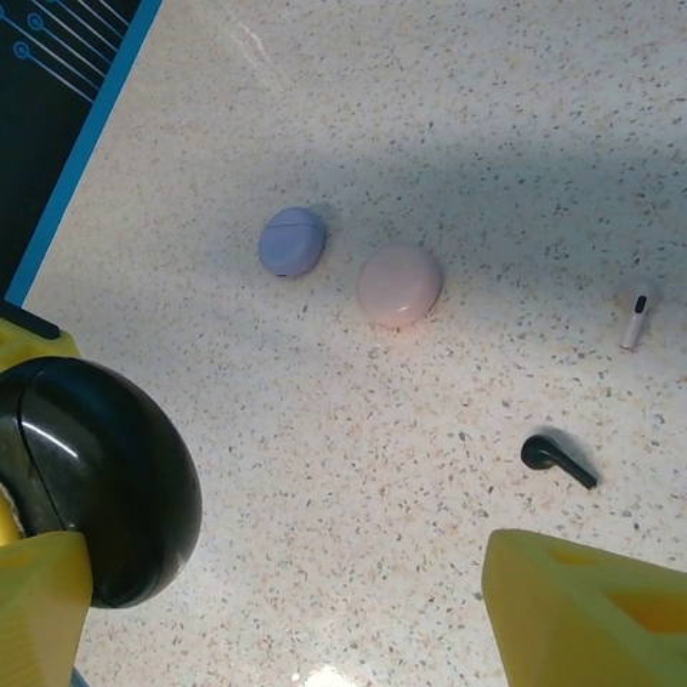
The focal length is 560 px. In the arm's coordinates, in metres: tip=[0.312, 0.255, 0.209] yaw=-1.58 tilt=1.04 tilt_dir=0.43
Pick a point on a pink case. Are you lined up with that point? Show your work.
Pink case: pixel (400, 284)
Going straight down, the gripper lands at: (556, 586)
Gap right in the picture ≈ -0.045 m
Gap up in the picture ≈ 0.155 m
Picture right, in the arm's axes = (cos(yaw), sin(yaw)) = (cos(-1.58), sin(-1.58)) = (-0.009, -1.000)
Picture up, in the arm's axes = (-sin(yaw), cos(yaw)) = (1.000, -0.009)
Move = gap right · picture right + gap up · picture up = -0.045 · (-0.009, -1.000) + 0.155 · (1.000, -0.009) = (0.155, 0.044) m
New position = tip + move = (0.312, 0.255) + (0.155, 0.044) = (0.467, 0.299) m
Length of the move = √(0.155² + 0.044²) = 0.161 m
Lined up (within 0.02 m)? 0.161 ≥ 0.02, so no
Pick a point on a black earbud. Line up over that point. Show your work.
Black earbud: pixel (558, 458)
Going straight down, the gripper lands at: (556, 586)
Gap right in the picture ≈ 0.014 m
Gap up in the picture ≈ 0.050 m
Picture right, in the arm's axes = (cos(yaw), sin(yaw)) = (cos(-1.58), sin(-1.58)) = (-0.009, -1.000)
Picture up, in the arm's axes = (-sin(yaw), cos(yaw)) = (1.000, -0.009)
Move = gap right · picture right + gap up · picture up = 0.014 · (-0.009, -1.000) + 0.050 · (1.000, -0.009) = (0.050, -0.014) m
New position = tip + move = (0.312, 0.255) + (0.050, -0.014) = (0.362, 0.241) m
Length of the move = √(0.050² + (-0.014)²) = 0.052 m
Lined up to begin with (within 0.02 m)? 0.052 ≥ 0.02, so no
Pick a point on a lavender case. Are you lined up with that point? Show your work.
Lavender case: pixel (291, 241)
Going straight down, the gripper lands at: (556, 586)
Gap right in the picture ≈ -0.117 m
Gap up in the picture ≈ 0.213 m
Picture right, in the arm's axes = (cos(yaw), sin(yaw)) = (cos(-1.58), sin(-1.58)) = (-0.009, -1.000)
Picture up, in the arm's axes = (-sin(yaw), cos(yaw)) = (1.000, -0.009)
Move = gap right · picture right + gap up · picture up = -0.117 · (-0.009, -1.000) + 0.213 · (1.000, -0.009) = (0.214, 0.115) m
New position = tip + move = (0.312, 0.255) + (0.214, 0.115) = (0.526, 0.370) m
Length of the move = √(0.214² + 0.115²) = 0.243 m
Lined up (within 0.02 m)? 0.243 ≥ 0.02, so no
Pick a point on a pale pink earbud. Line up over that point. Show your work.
Pale pink earbud: pixel (636, 318)
Going straight down, the gripper lands at: (556, 586)
Gap right in the picture ≈ 0.056 m
Gap up in the picture ≈ 0.106 m
Picture right, in the arm's axes = (cos(yaw), sin(yaw)) = (cos(-1.58), sin(-1.58)) = (-0.009, -1.000)
Picture up, in the arm's axes = (-sin(yaw), cos(yaw)) = (1.000, -0.009)
Move = gap right · picture right + gap up · picture up = 0.056 · (-0.009, -1.000) + 0.106 · (1.000, -0.009) = (0.105, -0.057) m
New position = tip + move = (0.312, 0.255) + (0.105, -0.057) = (0.417, 0.198) m
Length of the move = √(0.105² + (-0.057)²) = 0.119 m
Lined up to begin with (within 0.02 m)? 0.119 ≥ 0.02, so no
